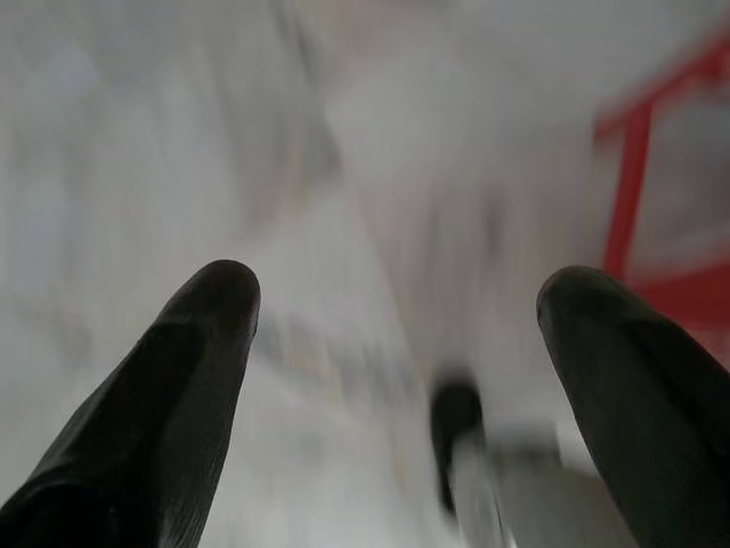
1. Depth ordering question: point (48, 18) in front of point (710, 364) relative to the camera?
No
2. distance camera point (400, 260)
663 mm
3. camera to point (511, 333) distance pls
634 mm
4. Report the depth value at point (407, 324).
650 mm
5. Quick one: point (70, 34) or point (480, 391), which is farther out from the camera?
Point (70, 34)
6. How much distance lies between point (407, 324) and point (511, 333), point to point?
142 mm
